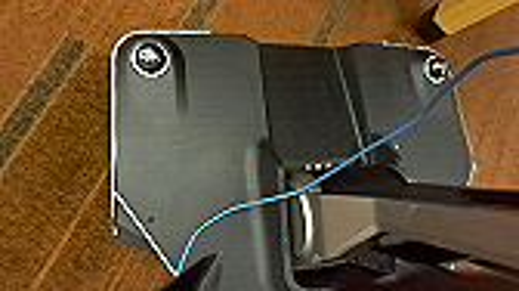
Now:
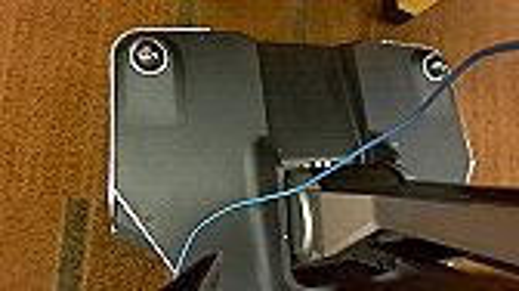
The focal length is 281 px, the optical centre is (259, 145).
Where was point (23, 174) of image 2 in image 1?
[64, 37]
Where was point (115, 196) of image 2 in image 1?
moved
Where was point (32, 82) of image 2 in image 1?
out of view
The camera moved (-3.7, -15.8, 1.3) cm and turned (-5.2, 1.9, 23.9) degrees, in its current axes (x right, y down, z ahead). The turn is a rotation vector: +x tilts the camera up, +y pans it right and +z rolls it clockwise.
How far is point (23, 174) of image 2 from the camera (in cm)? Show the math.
In image 1: (64, 37)
Lens distortion: small
Without the rotation = (64, 37) rotated by (5.2, -1.9, -23.9) degrees = (10, 101)
Parallax in y = 101 - 174 = -73 px
Pixels from centre = 101 - 145 = -44 px
Depth = (focal length * move down - pixels from centre * move ahead) / parallax = (281 * (-15.8) - (-44) * 1.3) / (-73) = (-4439.8 - (-57.2)) / (-73) = -4382.6 / (-73) = 60.0 cm
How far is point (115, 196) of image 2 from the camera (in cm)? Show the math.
In image 1: it moved, so can't triangulate
Depth by eye: about 37.4 cm
